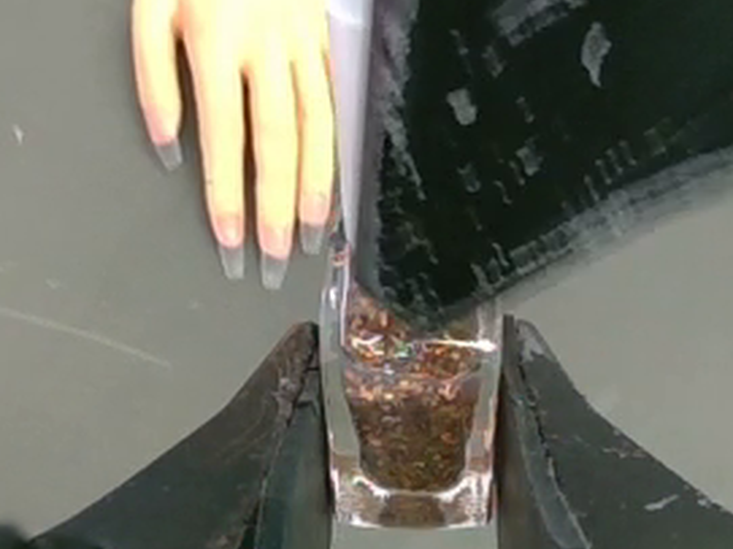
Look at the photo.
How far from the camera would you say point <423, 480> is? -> 0.127 metres
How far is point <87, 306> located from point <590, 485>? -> 0.329 metres
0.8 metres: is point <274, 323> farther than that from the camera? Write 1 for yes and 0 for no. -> 0
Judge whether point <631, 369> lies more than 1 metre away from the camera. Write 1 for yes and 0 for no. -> 0
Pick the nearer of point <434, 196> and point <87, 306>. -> point <434, 196>
